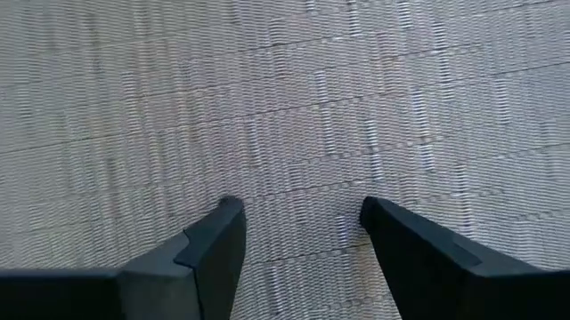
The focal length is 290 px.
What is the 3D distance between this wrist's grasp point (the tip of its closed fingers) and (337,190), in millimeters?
12

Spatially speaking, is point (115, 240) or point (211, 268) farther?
point (115, 240)

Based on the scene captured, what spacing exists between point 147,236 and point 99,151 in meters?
0.035

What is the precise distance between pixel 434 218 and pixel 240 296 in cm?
7.8

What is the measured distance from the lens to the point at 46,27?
100mm

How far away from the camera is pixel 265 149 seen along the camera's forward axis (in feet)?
0.346

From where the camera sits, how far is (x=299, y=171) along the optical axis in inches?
4.16

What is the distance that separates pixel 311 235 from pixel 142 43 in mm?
93

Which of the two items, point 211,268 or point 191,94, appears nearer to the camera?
point 211,268

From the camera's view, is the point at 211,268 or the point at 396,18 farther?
the point at 396,18

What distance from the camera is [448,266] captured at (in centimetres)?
6.3

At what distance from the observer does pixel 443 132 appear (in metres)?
0.107

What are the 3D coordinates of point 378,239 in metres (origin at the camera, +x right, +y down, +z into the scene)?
(0.031, 0.027, 0.097)

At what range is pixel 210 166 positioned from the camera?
0.343ft

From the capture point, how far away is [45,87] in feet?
0.329

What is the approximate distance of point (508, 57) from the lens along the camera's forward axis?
105mm

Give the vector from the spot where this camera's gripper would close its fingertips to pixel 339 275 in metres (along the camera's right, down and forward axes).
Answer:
(0.010, 0.024, -0.003)

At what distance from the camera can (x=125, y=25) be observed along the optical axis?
4.01 inches

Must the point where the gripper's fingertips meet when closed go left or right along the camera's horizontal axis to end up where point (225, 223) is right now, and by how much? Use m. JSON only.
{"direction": "left", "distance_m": 0.027}

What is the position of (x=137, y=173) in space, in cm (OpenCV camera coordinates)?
(-5.3, 0.5, 10.3)

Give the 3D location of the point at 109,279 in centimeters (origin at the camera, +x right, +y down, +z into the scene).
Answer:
(-2.0, 1.4, 3.3)

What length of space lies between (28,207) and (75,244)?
0.067ft

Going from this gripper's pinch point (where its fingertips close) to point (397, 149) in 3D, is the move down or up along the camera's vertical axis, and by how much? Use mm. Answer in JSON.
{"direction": "up", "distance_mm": 23}

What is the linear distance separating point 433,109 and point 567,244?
0.231ft

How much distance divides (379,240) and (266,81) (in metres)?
0.068
